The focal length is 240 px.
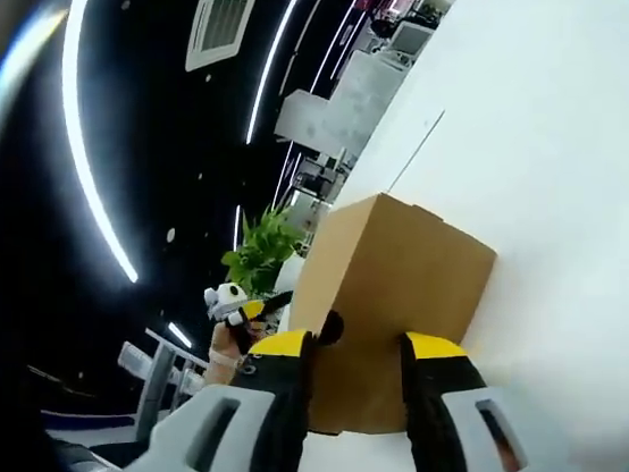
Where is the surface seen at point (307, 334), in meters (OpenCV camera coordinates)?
(-0.005, 0.049, 0.111)

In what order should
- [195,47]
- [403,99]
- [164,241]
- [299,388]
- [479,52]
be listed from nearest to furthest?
[299,388]
[479,52]
[403,99]
[195,47]
[164,241]

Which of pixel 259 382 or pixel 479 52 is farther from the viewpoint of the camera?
pixel 479 52

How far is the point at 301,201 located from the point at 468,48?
5.102 metres

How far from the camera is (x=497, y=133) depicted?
0.153 meters

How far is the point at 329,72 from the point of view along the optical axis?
486.6cm

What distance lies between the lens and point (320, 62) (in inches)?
186.80

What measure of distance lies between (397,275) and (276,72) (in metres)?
4.953

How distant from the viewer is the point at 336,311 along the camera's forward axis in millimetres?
116

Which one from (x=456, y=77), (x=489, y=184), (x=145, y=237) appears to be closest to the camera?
(x=489, y=184)

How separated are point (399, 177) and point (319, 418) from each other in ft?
1.230

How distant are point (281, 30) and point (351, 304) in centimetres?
425.0

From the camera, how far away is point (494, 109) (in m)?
0.162

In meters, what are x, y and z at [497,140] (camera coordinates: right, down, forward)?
(0.159, -0.085, 0.152)

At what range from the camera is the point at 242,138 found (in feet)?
12.180

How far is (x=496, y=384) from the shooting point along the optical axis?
0.083 metres

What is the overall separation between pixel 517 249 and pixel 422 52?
81.6 centimetres

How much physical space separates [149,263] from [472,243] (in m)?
3.292

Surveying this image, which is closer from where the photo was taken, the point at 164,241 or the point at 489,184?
the point at 489,184

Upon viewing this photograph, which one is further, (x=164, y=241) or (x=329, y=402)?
(x=164, y=241)

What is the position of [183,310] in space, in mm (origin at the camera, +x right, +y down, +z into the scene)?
(-2317, 1293, 3566)

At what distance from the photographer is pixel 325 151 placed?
5.015 meters

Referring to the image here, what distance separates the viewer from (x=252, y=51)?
2.564m
